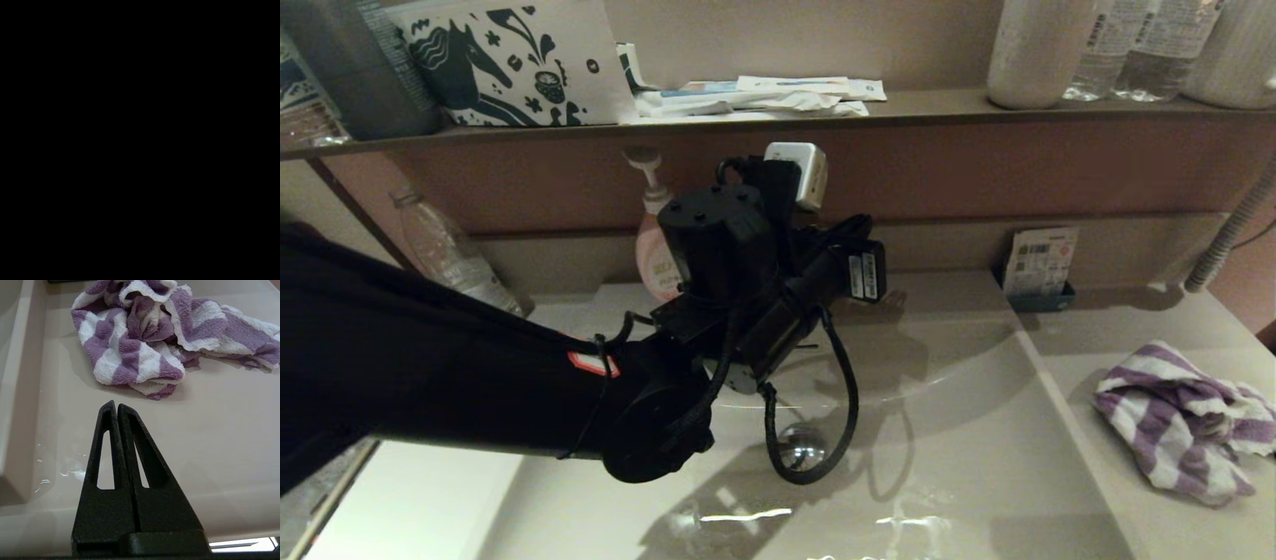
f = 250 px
(1) Is the counter at (239, 435) less than 20 centimetres away from where the picture was taken?
Solution: nope
(2) Compute the depth of the towel at (162, 334) in camera coordinates. I need it in centimetres. Don't use digits.
Solution: twenty-eight centimetres
(3) From this vantage point, how far off is pixel (8, 512)? I need it in centimetres. Don't use digits.
Solution: twenty centimetres
(4) Say how far the counter at (239, 435) is from the towel at (162, 334). I need it in centimetres. Don't use digits.
Solution: thirteen centimetres
(5) Quick one: depth of pixel (48, 322)? I need it in centimetres. Don't use digits.
Solution: thirty-five centimetres
